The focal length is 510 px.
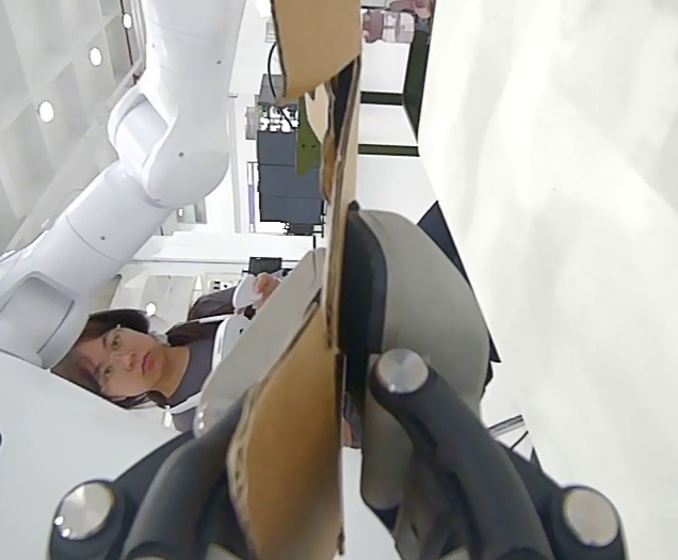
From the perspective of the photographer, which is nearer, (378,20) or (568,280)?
(568,280)

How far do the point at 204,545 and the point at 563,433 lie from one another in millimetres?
355

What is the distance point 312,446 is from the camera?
9.5cm

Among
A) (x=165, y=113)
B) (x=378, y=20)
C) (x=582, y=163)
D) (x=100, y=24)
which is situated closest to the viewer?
(x=582, y=163)

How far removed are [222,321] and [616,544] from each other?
1.07 metres

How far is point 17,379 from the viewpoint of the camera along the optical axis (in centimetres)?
47.0

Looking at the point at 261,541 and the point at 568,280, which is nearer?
the point at 261,541

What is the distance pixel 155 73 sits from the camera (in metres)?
0.45

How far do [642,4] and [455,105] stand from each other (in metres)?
0.34

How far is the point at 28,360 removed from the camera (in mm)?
580

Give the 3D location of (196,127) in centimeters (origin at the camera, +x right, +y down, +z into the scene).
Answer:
(-14.1, -14.9, 48.3)

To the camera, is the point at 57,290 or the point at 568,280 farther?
the point at 57,290

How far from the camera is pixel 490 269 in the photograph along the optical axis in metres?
0.50

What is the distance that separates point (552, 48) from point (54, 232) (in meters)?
0.55

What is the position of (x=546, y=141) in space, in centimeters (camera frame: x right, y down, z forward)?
(15.6, -10.7, 37.2)

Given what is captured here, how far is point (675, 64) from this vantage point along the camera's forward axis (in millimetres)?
231

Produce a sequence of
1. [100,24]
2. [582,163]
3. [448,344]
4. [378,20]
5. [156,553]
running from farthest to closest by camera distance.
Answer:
[100,24] → [378,20] → [582,163] → [448,344] → [156,553]

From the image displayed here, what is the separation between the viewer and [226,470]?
0.257 ft

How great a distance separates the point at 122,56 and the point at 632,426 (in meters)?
8.07

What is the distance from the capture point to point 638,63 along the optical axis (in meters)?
0.26

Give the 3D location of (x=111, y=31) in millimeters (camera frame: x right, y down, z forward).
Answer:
(-3166, -3426, 6710)

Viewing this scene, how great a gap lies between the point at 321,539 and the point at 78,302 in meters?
0.61

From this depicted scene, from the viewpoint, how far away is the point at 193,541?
6.6 cm
